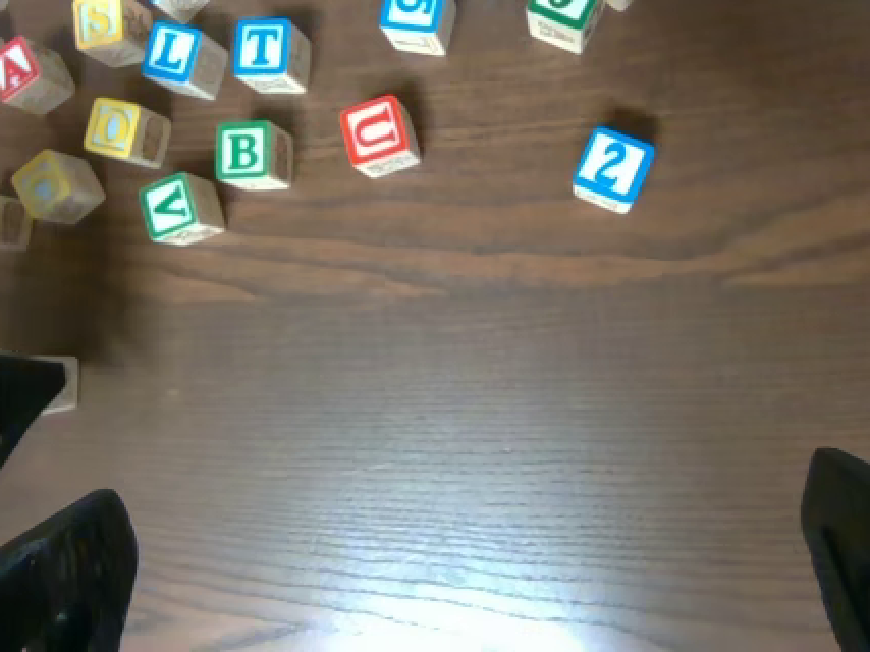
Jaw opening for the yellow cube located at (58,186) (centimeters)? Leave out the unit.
4.1
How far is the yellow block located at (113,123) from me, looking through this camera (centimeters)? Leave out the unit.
36.0
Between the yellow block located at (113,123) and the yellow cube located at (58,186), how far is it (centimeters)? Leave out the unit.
4.8
